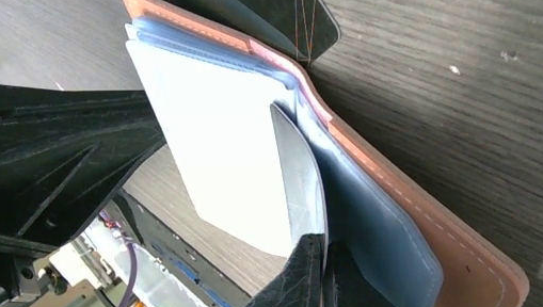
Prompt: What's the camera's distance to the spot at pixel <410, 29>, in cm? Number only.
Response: 9.5

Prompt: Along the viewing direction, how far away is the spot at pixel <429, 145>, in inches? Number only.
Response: 4.3

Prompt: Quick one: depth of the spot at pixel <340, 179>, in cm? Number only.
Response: 12.3

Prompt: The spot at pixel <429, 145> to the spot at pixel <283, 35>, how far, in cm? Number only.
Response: 5.0

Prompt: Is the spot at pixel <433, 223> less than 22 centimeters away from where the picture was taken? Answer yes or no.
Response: Yes

